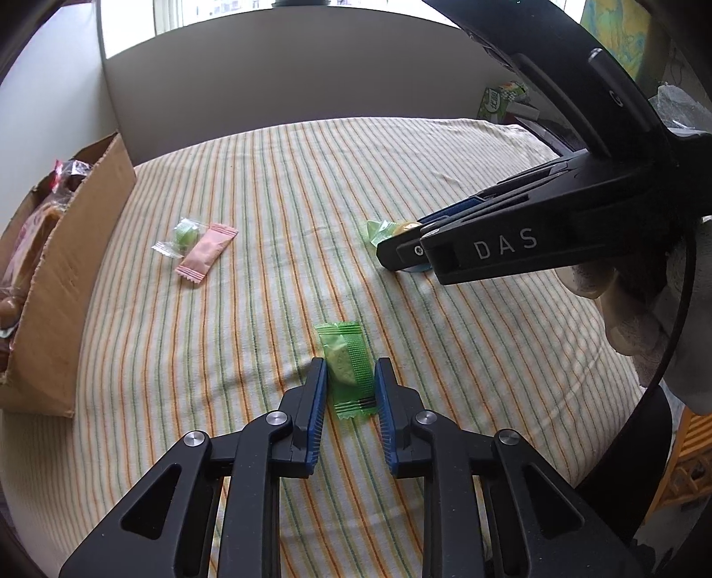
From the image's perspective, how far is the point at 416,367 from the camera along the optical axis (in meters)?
0.128

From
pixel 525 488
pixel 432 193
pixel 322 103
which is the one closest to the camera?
pixel 525 488

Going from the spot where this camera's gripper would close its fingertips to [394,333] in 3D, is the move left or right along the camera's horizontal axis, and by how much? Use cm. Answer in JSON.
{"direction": "right", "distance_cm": 2.2}

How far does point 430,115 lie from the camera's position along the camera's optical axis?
71.3 centimetres

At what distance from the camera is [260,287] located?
148 mm

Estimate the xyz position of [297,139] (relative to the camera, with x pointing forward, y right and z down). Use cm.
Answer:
(24.7, -5.5, -16.1)

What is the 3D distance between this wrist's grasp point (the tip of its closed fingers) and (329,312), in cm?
3.0

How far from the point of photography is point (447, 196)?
21.2 centimetres

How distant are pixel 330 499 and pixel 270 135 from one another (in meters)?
0.313

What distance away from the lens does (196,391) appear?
0.111 metres

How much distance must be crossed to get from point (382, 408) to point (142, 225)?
22.1 cm

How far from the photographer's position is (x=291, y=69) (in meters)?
0.489

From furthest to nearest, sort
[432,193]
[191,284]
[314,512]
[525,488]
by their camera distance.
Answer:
[432,193] → [191,284] → [314,512] → [525,488]

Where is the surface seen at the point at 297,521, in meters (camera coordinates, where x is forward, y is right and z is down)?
(0.084, -0.022, 0.095)

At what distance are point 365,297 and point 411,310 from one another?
0.085 ft

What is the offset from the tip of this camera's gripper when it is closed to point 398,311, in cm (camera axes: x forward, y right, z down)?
(1.4, 2.6, -2.6)

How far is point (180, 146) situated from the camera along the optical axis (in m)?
0.539

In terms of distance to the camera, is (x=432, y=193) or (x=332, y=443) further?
(x=432, y=193)

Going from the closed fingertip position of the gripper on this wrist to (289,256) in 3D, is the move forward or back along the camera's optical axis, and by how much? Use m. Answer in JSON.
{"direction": "forward", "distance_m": 0.032}

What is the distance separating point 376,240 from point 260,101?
2.061ft

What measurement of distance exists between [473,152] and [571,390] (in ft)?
0.893

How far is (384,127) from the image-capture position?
278 mm

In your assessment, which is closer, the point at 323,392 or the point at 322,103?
the point at 323,392

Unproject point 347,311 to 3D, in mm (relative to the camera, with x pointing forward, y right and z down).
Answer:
(143, -2, 8)

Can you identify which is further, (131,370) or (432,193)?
(432,193)

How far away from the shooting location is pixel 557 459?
0.321ft

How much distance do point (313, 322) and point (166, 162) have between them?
10.05 inches
